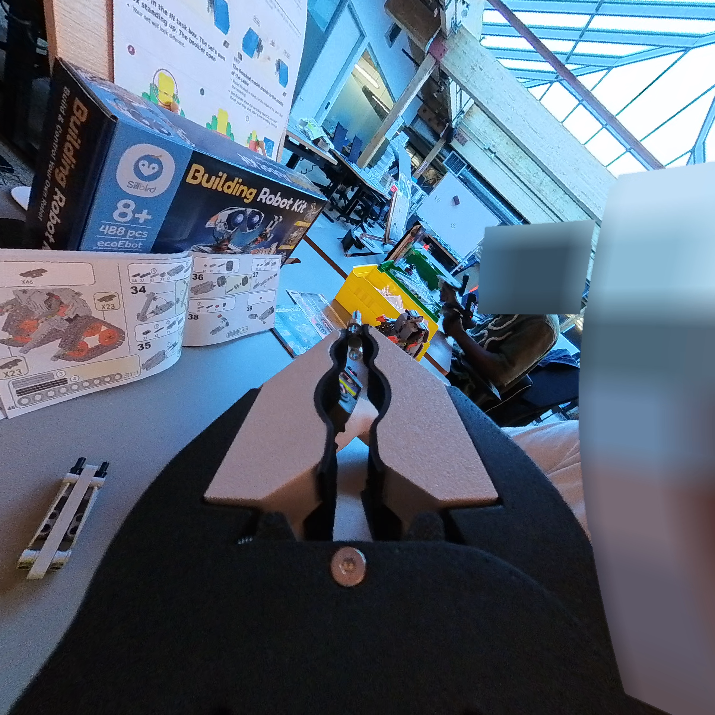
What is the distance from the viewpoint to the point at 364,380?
0.384 meters

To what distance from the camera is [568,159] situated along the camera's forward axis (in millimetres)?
4979

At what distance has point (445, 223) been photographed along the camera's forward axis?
3.861 meters

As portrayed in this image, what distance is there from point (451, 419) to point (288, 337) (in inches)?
19.60

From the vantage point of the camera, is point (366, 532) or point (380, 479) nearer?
point (380, 479)

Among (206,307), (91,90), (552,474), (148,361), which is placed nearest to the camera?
(91,90)

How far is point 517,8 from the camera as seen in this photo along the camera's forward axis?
468.4cm

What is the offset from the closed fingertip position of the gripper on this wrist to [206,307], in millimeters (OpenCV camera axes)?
(-194, -50, 234)

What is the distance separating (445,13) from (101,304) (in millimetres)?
6370

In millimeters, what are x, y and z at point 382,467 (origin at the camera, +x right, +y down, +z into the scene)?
(6, 26, 71)

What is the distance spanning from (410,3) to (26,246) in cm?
746.1

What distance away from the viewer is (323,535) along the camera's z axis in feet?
1.116

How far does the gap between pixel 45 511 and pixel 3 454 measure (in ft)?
0.180

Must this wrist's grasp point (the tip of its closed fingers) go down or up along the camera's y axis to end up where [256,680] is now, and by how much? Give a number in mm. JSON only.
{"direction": "down", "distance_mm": 57}

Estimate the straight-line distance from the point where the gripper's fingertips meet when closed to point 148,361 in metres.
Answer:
0.277

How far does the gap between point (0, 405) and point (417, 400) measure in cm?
32.9

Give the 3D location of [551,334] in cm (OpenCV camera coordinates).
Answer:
(75.1, -8.7, 116.3)

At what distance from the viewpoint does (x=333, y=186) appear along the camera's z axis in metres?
4.371

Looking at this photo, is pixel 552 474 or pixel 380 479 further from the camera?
pixel 552 474

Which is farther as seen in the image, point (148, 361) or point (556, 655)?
point (148, 361)

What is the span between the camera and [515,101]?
4.782m

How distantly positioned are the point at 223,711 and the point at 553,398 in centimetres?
158.0

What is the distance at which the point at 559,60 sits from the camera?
456.6 centimetres

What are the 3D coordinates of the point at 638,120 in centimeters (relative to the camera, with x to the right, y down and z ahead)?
(467.1, -393.5, 498.0)

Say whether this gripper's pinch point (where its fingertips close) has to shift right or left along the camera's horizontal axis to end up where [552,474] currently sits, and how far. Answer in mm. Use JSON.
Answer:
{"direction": "right", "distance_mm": 270}

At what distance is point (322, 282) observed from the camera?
2.758 ft

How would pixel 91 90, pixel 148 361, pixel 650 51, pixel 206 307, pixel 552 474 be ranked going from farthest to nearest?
1. pixel 650 51
2. pixel 552 474
3. pixel 206 307
4. pixel 148 361
5. pixel 91 90
